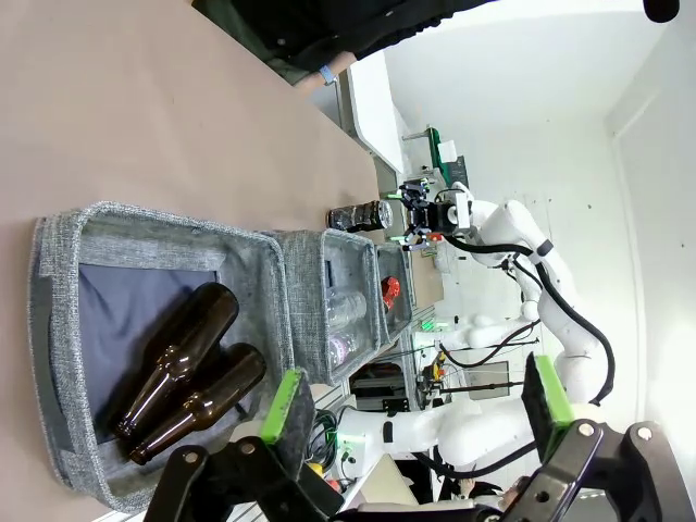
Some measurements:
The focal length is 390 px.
> What's the camera depth reading for the point at (97, 249)?
roughly 29.9 cm
> Tell me the distance from the viewpoint to the point at (206, 424).
roughly 35.5 cm
> Camera-wise, the point at (259, 183) or the point at (631, 371), which is closer?
the point at (259, 183)
> From where the camera stands, is the point at (259, 115) or the point at (518, 44) closer?
the point at (259, 115)
> Quick check: how far is the point at (631, 371) from the point at (518, 44)?
roughly 271.0 cm
